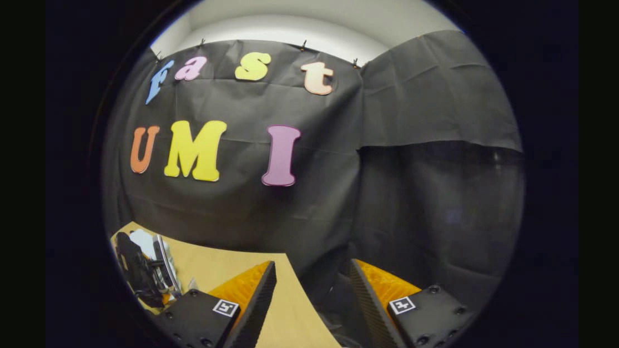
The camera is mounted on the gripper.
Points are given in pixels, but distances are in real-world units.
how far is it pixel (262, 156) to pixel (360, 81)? 91.6 cm
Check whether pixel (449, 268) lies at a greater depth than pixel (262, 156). no
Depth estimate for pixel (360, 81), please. 111.3 cm
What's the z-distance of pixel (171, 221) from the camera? 72.1 cm
